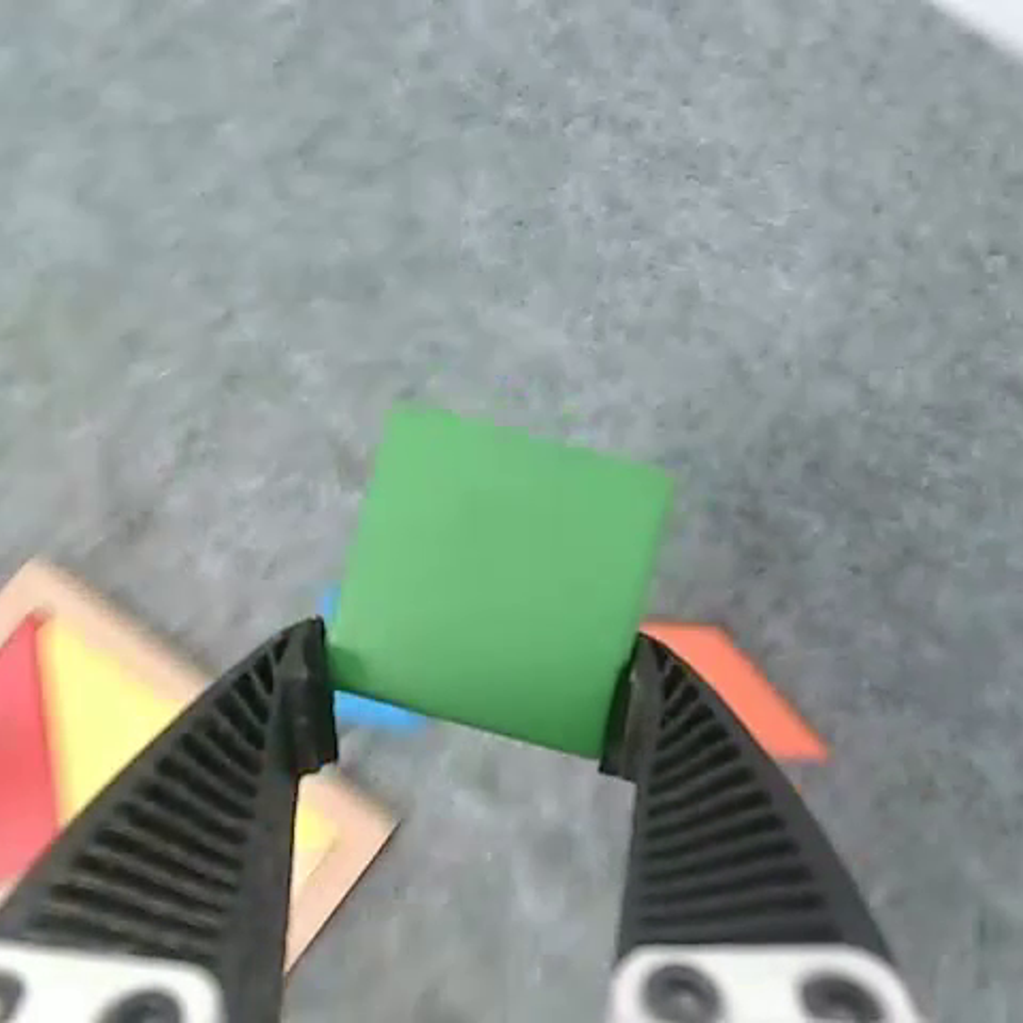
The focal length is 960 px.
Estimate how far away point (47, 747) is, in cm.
25.7
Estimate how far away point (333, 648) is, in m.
0.119
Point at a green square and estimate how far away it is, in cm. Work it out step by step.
Location: (504, 563)
Endpoints: (355, 539), (640, 619)
Apparent size = √((640 - 355)² + (619 - 539)²) = 296 px
Physical size ≈ 3.6 cm
Depth = focal length · physical size / apparent size = 960 · 3.6 / 296 = 11.7 cm
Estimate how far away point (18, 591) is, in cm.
26.4
